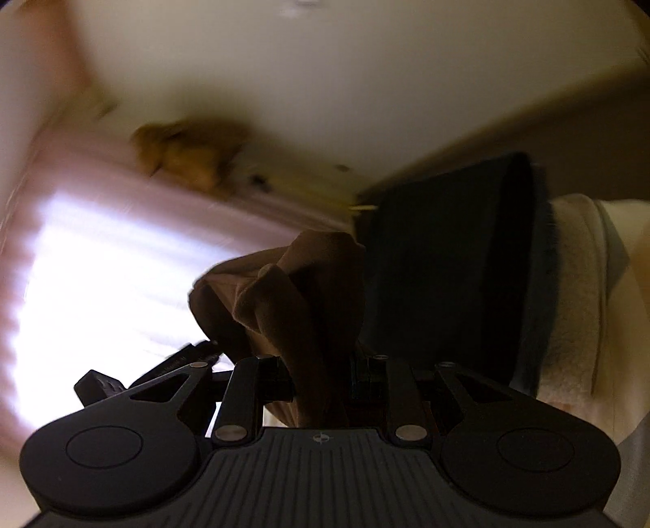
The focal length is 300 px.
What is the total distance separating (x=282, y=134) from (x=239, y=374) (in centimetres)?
183.5

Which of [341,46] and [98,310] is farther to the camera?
[98,310]

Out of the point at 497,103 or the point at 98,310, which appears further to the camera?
the point at 98,310

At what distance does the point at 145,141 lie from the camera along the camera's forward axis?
55.59 inches

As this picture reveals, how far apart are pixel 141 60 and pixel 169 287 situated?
139.8 cm

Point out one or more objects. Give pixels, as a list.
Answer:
- bright curtained window (101,276)

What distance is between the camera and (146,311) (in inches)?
67.86

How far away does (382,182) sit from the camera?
6.477 feet

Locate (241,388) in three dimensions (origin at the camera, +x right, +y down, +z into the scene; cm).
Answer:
(-2.2, 3.1, 7.5)

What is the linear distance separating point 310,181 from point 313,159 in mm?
199

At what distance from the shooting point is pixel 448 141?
1386mm

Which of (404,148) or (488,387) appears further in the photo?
(404,148)

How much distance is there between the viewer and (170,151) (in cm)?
147.2

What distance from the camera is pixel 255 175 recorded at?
1.84m

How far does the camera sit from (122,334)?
5.443 feet

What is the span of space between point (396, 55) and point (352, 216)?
1296 millimetres

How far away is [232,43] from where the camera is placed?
100.5 cm

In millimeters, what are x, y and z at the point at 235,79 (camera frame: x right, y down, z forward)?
(-435, -969, 1251)
